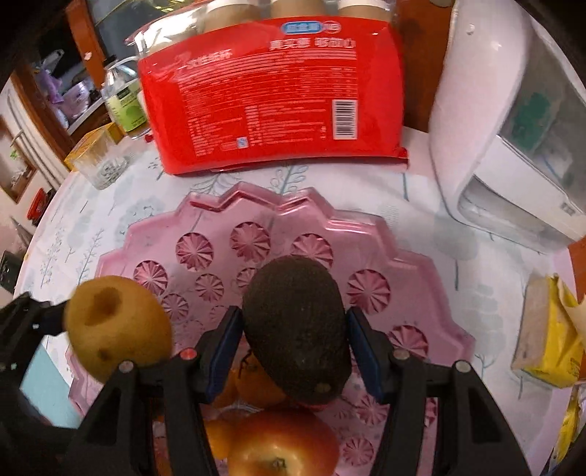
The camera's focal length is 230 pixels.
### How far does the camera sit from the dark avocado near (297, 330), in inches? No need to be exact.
4 inches

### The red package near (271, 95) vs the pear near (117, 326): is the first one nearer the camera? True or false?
false

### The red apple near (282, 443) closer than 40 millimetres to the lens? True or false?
false

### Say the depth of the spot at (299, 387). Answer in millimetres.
90 millimetres

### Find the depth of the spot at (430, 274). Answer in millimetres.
106 millimetres

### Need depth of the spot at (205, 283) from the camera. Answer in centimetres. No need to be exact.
16 centimetres

